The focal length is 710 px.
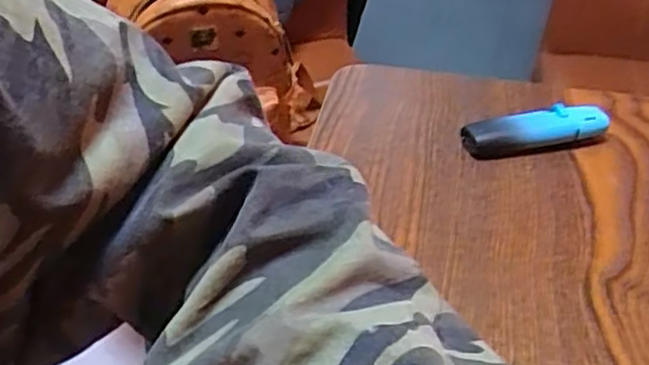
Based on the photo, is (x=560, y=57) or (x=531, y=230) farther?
(x=560, y=57)

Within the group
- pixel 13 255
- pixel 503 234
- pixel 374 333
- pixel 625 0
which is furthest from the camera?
pixel 625 0

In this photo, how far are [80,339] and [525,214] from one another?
21.5 centimetres

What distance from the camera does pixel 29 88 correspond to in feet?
0.718

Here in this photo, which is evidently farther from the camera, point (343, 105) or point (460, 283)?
point (343, 105)

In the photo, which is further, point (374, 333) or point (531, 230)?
point (531, 230)

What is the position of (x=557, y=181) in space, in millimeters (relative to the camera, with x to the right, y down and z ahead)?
(124, -1, 378)

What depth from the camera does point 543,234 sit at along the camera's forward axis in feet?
1.122

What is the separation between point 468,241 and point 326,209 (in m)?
0.107

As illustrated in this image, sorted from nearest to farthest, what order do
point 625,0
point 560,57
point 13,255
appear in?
point 13,255 < point 625,0 < point 560,57

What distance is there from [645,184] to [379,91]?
160 millimetres

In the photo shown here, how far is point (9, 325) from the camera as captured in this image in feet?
0.867

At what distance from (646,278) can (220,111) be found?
7.91 inches

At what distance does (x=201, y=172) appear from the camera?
26.0 cm

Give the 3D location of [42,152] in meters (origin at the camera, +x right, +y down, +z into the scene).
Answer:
(-0.086, -0.009, 0.218)

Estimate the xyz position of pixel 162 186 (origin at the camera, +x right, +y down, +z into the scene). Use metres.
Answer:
(-0.057, 0.001, 0.251)

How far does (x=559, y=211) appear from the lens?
0.354 meters

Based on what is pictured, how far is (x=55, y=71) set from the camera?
22.8 centimetres

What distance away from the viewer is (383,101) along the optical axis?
42.8cm

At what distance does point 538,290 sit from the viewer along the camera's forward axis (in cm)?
30.9

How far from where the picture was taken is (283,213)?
0.804 feet

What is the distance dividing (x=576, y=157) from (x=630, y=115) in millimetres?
66

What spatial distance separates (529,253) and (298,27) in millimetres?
897
